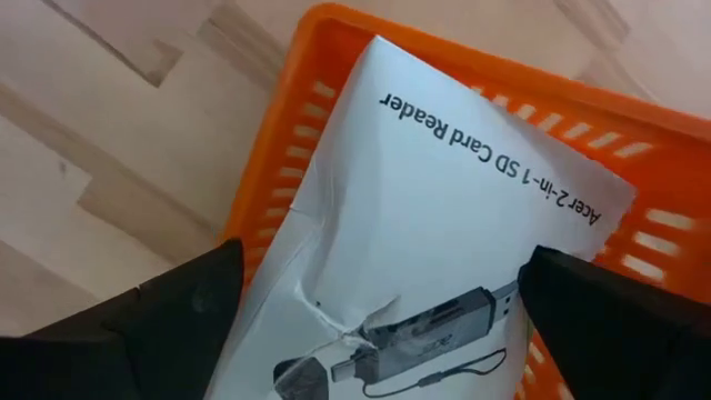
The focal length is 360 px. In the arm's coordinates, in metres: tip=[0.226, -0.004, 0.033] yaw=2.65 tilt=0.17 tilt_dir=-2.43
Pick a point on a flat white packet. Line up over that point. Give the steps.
Flat white packet: pixel (444, 223)
Spot straight below the gripper: (388, 261)
Error right in the picture ~ 0.013 m
Error up in the picture ~ 0.015 m
Picture right, in the arm's axes = (cos(yaw), sin(yaw)) = (cos(2.65), sin(2.65)) = (-0.882, 0.472)
Picture up, in the arm's axes = (-sin(yaw), cos(yaw)) = (-0.472, -0.882)
Move = error right * picture right + error up * picture up = 0.013 * (-0.882, 0.472) + 0.015 * (-0.472, -0.882) = (-0.019, -0.007) m
Goal = tip + move = (0.226, -0.004) + (-0.019, -0.007) = (0.207, -0.011) m
Length of the move = sqrt((-0.019)**2 + (-0.007)**2) = 0.02025 m
Lined up to begin with (within 0.02 m)? 0.02025 >= 0.02, so no
